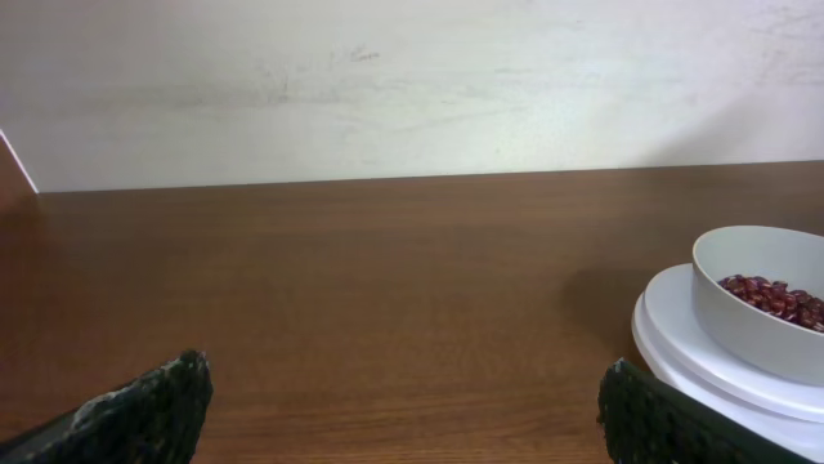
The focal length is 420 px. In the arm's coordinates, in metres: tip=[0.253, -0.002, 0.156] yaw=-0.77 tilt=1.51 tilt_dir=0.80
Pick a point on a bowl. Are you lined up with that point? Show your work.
Bowl: pixel (774, 253)
Going straight down, the gripper lands: below the image
Offset right in the image ≈ 0.261 m
Offset up in the image ≈ 0.192 m
Image right, in the arm's axes = (cos(yaw), sin(yaw)) = (cos(-0.77), sin(-0.77)) = (0.718, -0.696)
Image up, in the arm's axes = (-sin(yaw), cos(yaw)) = (0.696, 0.718)
Move = offset right * image right + offset up * image up = 0.261 * (0.718, -0.696) + 0.192 * (0.696, 0.718) = (0.321, -0.044) m
Goal = tip + move = (0.253, -0.002) + (0.321, -0.044) = (0.574, -0.046) m
Distance to move = sqrt(0.321^2 + (-0.044)^2) = 0.324 m
Lined up (within 0.02 m)? 0.324 >= 0.02, so no
